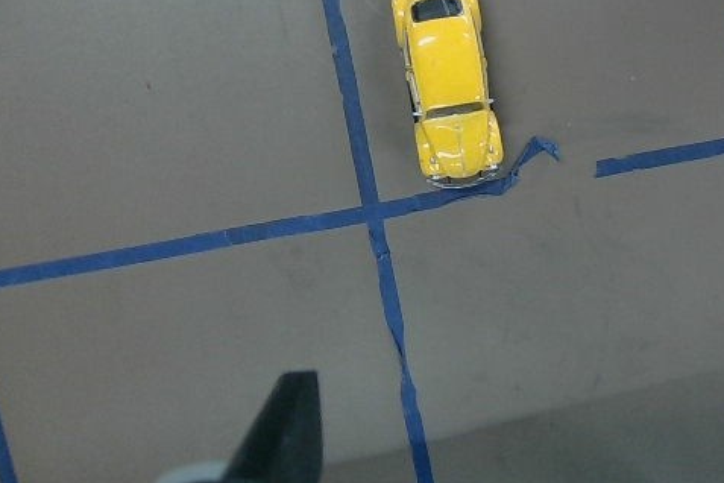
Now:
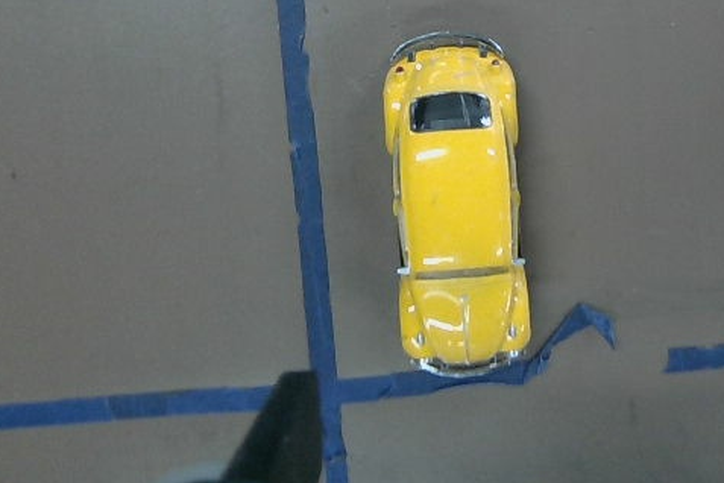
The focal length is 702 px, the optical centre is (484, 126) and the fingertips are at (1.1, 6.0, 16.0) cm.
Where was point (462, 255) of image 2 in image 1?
[454, 100]
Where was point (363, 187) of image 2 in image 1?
[384, 72]
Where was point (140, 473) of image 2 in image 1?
[252, 279]
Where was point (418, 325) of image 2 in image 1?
[431, 154]
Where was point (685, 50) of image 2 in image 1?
out of view
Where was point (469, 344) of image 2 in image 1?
[464, 163]
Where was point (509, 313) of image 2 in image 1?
[487, 138]
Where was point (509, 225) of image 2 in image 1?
[482, 78]
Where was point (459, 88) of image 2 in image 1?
out of view
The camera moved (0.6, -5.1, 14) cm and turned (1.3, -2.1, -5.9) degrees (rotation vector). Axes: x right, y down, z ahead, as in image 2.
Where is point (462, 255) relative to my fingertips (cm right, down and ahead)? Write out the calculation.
In image 1: (454, 100)
Lens distortion: small
Corrected for the turn = (454, 100) rotated by (-1.3, 2.1, 5.9) degrees = (482, 114)
Shift in y = 114 - 255 = -141 px
Pixels from centre = 114 - 126 = -12 px
Depth = (focal length * move down - pixels from centre * move ahead) / shift = (702 * (-5.1) - (-12) * 14) / (-141) = (-3580.2 - (-168)) / (-141) = -3412.2 / (-141) = 24.2 cm
Right of the camera = (x - centre x) * depth / focal length = (462 - 484) * 24.2 / 702 = -0.8 cm
Down from the camera = (y - centre y) * depth / focal length = (255 - 126) * 24.2 / 702 = 4.4 cm
Offset = (right, down, depth) - fingertips = (-0.8, 4.4, 24.2) - (1.1, 6.0, 16.0) = (-1.9, -1.6, 8.2) cm
Between the fingers? no
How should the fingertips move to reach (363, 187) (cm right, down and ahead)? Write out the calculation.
In image 1: (384, 72)
Lens distortion: small
Corrected for the turn = (384, 72) rotated by (-1.3, 2.1, 5.9) degrees = (415, 80)
Shift in y = 80 - 187 = -107 px
Pixels from centre = 80 - 126 = -46 px
Depth = (focal length * move down - pixels from centre * move ahead) / shift = (702 * (-5.1) - (-46) * 14) / (-107) = (-3580.2 - (-644)) / (-107) = -2936.2 / (-107) = 27.4 cm
Right of the camera = (x - centre x) * depth / focal length = (363 - 484) * 27.4 / 702 = -4.7 cm
Down from the camera = (y - centre y) * depth / focal length = (187 - 126) * 27.4 / 702 = 2.4 cm
Offset = (right, down, depth) - fingertips = (-4.7, 2.4, 27.4) - (1.1, 6.0, 16.0) = (-5.8, -3.6, 11.4) cm
Between the fingers? no
